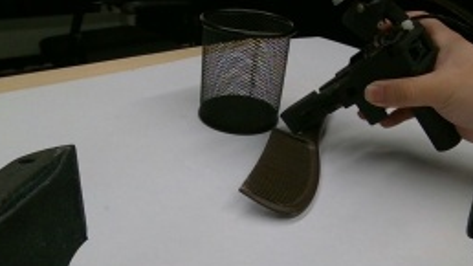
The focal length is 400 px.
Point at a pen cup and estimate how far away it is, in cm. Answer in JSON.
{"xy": [246, 35], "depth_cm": 33.1}
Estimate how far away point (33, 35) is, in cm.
158.7
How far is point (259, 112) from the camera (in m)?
0.379
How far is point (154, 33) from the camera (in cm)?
143.4
